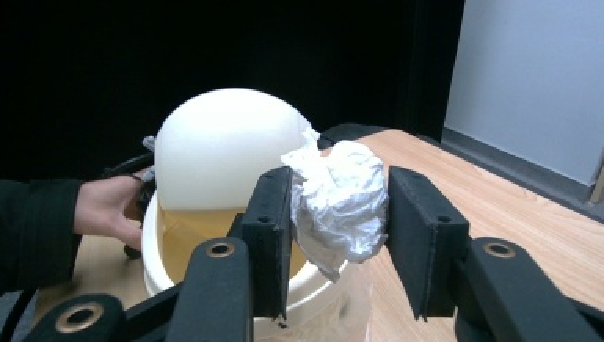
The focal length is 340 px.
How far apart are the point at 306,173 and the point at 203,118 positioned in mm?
102

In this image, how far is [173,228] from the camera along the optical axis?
22.9 cm

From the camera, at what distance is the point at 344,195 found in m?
0.09

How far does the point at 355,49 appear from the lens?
1.52 m

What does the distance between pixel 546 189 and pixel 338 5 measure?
1173mm

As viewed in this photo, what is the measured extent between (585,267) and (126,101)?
1.16 m

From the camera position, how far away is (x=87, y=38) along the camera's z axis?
3.153ft

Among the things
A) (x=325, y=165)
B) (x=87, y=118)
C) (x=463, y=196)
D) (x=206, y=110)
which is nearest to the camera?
(x=325, y=165)

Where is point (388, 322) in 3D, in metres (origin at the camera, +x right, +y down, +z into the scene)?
(0.079, 0.139, 0.309)

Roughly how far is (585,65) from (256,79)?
119.6 cm

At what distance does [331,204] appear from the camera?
0.09 metres

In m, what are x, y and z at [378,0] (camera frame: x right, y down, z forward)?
(0.336, -0.741, 1.470)

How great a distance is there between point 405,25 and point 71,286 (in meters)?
1.46

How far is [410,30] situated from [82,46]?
1180 mm

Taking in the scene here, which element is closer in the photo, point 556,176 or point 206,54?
point 206,54

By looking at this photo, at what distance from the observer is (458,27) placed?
1352mm

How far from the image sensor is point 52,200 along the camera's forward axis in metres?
0.31

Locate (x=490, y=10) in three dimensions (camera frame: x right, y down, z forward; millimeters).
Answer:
(789, -674, 1397)

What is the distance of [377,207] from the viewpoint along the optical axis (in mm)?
93

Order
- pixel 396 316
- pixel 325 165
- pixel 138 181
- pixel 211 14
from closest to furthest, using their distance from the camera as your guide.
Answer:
pixel 325 165 → pixel 396 316 → pixel 138 181 → pixel 211 14

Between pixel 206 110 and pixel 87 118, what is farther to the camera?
pixel 87 118

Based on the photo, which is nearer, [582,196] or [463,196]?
[463,196]

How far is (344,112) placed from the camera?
165.7 cm
